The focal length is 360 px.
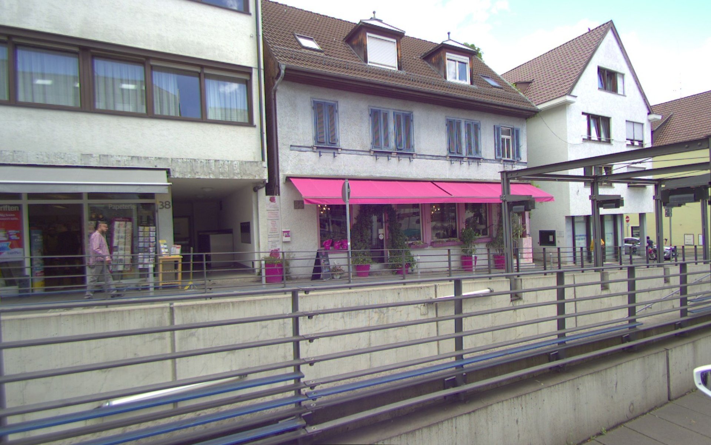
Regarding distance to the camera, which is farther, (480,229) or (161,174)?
(480,229)

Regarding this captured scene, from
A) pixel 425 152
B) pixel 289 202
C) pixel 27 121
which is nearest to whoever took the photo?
pixel 27 121

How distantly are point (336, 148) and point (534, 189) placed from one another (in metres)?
9.68

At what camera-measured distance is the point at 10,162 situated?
793 cm

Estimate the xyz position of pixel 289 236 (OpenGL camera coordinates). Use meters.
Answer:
(-2.30, -0.36, -12.08)

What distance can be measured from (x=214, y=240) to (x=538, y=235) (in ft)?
56.5

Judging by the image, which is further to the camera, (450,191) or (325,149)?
(450,191)

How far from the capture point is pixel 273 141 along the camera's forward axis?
11.9m

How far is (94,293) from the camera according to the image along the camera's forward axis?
8.26 m

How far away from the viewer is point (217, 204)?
1794 centimetres

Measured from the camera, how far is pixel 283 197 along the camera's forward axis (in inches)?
475

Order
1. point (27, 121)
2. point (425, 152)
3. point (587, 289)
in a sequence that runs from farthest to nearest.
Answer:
point (425, 152) > point (27, 121) > point (587, 289)

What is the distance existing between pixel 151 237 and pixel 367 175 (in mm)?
7175

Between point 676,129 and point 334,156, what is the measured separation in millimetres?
35183

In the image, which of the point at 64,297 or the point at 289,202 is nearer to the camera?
the point at 64,297

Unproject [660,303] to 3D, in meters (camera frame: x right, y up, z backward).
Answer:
(7.97, -1.98, -9.61)

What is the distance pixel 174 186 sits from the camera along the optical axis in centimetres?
1250

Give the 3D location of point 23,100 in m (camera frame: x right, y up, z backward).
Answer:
(-8.24, 2.94, -8.97)

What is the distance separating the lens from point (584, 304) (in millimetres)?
7851

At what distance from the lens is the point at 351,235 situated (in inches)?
519

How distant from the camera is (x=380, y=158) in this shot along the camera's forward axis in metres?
13.9

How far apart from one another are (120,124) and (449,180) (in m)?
11.7

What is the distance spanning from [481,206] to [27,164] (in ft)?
52.8
